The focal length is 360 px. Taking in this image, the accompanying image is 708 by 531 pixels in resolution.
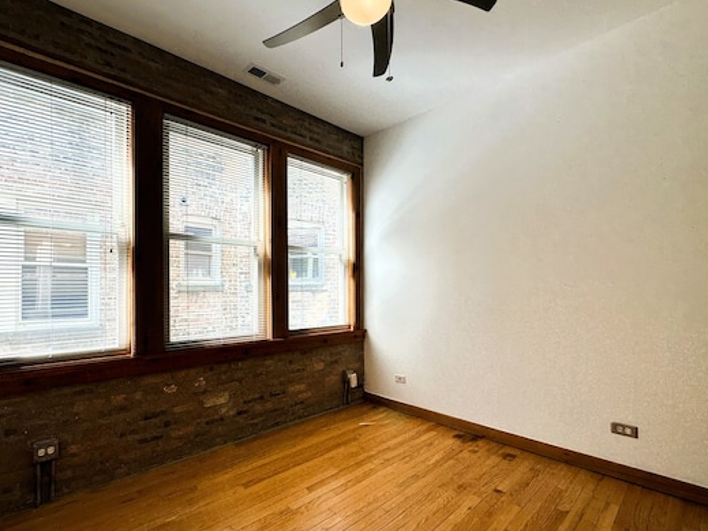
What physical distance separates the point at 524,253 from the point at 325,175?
7.25ft

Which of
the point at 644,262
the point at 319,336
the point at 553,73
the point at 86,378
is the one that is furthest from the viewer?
the point at 319,336

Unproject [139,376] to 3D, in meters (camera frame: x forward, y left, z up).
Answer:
(2.47, 1.56, -0.81)

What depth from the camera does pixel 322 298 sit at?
159 inches

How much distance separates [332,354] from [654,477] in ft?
8.92

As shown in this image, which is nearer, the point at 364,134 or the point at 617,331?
the point at 617,331

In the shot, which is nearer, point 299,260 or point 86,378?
point 86,378

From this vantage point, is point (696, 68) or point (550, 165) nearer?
point (696, 68)

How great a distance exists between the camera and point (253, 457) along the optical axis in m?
2.76

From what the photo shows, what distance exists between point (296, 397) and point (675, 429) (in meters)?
2.90

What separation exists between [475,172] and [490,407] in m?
2.15

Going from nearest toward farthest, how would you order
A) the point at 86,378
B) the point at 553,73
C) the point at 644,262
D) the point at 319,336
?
1. the point at 86,378
2. the point at 644,262
3. the point at 553,73
4. the point at 319,336

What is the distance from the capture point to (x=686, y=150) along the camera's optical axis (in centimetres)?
256

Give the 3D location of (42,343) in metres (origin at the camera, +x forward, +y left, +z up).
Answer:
(2.14, 2.00, -0.50)

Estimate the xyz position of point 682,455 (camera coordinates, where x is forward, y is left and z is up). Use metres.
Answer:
(2.46, -2.11, -1.24)

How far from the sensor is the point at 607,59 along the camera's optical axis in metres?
2.89

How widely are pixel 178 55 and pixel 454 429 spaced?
159 inches

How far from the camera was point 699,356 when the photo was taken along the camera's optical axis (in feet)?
8.04

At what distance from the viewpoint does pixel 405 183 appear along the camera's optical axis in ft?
13.3

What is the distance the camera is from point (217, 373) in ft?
9.60

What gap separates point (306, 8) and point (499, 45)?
1.49m

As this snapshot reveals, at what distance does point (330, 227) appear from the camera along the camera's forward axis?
13.8 ft

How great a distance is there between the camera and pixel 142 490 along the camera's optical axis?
7.36 ft
